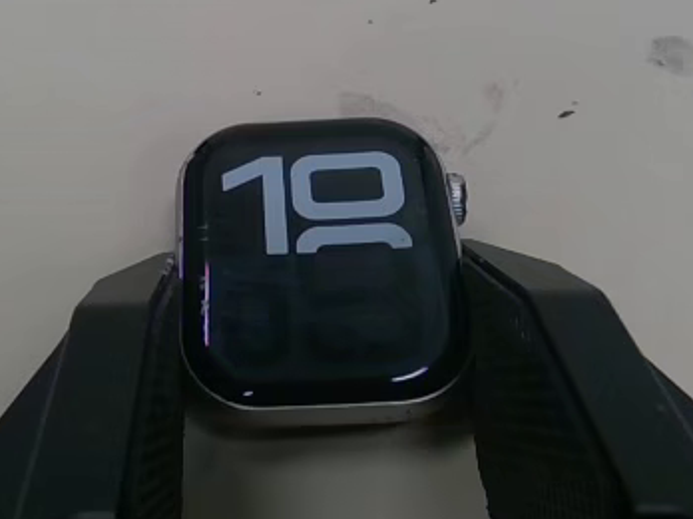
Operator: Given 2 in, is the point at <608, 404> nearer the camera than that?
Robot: no
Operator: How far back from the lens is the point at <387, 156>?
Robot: I'd say 10.1 cm.
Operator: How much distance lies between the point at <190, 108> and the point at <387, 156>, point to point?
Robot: Close to 3.5 cm.
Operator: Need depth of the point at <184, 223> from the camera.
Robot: 9.5 cm or so.
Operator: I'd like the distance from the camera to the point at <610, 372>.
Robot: Looks like 7.1 cm.
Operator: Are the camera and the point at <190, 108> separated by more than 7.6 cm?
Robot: yes
